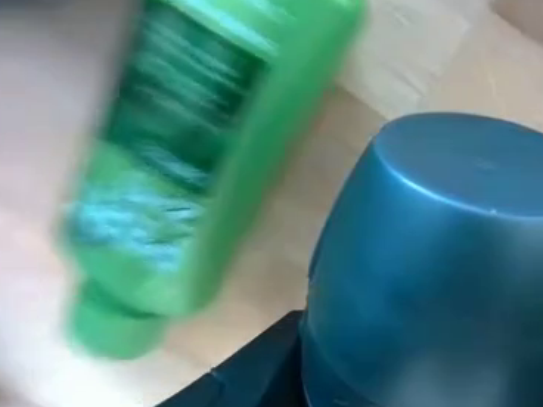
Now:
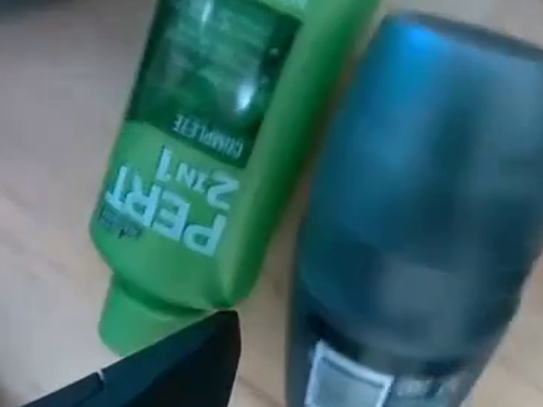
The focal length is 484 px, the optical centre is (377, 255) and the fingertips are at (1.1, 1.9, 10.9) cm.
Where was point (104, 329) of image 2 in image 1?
[76, 322]
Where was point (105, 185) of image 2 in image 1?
[74, 192]
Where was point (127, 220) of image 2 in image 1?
[97, 232]
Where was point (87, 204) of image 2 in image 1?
[51, 196]
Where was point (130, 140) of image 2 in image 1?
[101, 159]
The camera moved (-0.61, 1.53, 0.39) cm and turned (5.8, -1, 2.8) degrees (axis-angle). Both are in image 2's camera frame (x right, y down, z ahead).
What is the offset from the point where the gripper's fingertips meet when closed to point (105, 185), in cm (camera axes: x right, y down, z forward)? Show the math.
Same point in image 1: (74, 192)
Lens distortion: small
Without the rotation = (74, 192) rotated by (-5.8, 1, -2.8) degrees = (86, 256)
Shift in y = 256 - 185 = 71 px
Pixels from centre = 256 - 255 = 1 px
Depth = (focal length × move down - pixels from centre × move ahead) / shift = (484 × 1.53 - 1 × 0.39) / 71 = (740.52 - 0.39) / 71 = 740.13 / 71 = 10.4 cm
Right of the camera = (x - centre x) × depth / focal length = (105 - 377) × 10.4 / 484 = -5.8 cm
Down from the camera = (y - centre y) × depth / focal length = (185 - 255) × 10.4 / 484 = -1.5 cm
Offset = (right, down, depth) - fingertips = (-5.8, -1.5, 10.4) - (1.1, 1.9, 10.9) = (-6.9, -3.4, -0.5) cm
Between the fingers? no
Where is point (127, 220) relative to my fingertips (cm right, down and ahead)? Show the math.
Same point in image 1: (97, 232)
Lens distortion: small
Without the rotation = (97, 232) rotated by (-5.8, 1, -2.8) degrees = (108, 294)
Shift in y = 294 - 220 = 74 px
Pixels from centre = 294 - 255 = 39 px
Depth = (focal length × move down - pixels from centre × move ahead) / shift = (484 × 1.53 - 39 × 0.39) / 74 = (740.52 - 15.21) / 74 = 725.31 / 74 = 9.8 cm
Right of the camera = (x - centre x) × depth / focal length = (127 - 377) × 9.8 / 484 = -5.1 cm
Down from the camera = (y - centre y) × depth / focal length = (220 - 255) × 9.8 / 484 = -0.7 cm
Offset = (right, down, depth) - fingertips = (-5.1, -0.7, 9.8) - (1.1, 1.9, 10.9) = (-6.2, -2.6, -1.1) cm
Between the fingers? no
